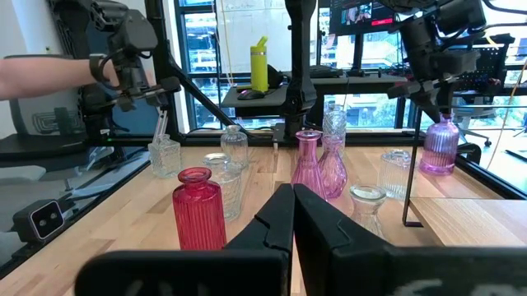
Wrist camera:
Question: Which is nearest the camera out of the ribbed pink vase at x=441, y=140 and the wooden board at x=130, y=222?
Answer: wooden board

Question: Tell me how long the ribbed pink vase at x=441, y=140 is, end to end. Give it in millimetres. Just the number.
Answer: 128

